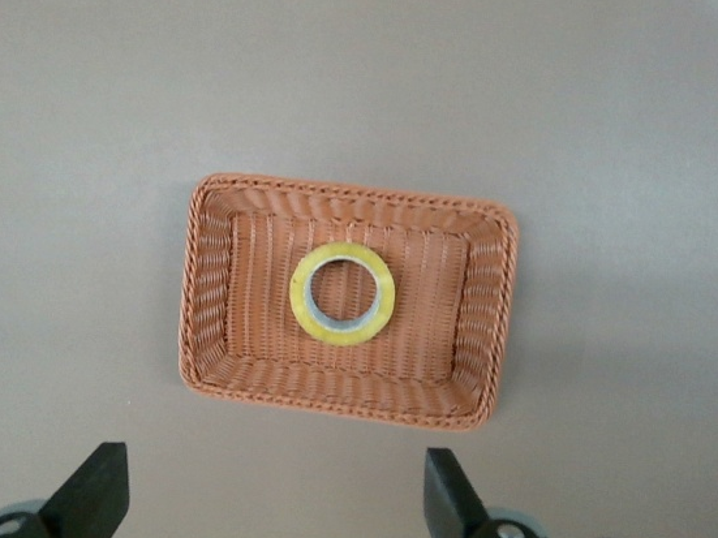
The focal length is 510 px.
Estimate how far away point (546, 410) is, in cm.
58.5
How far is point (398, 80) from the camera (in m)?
0.566
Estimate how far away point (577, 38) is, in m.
0.546
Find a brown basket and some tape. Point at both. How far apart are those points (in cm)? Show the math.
Brown basket: at (428, 370), depth ~ 59.0 cm
Tape: at (335, 331), depth ~ 54.9 cm
Difference across the image ~ 12.1 cm
Depth difference = 59.0 - 54.9 = 4.1 cm
Total distance = sqrt(difference across the image**2 + depth difference**2) = sqrt(12.1**2 + 4.1**2) = 12.8 cm
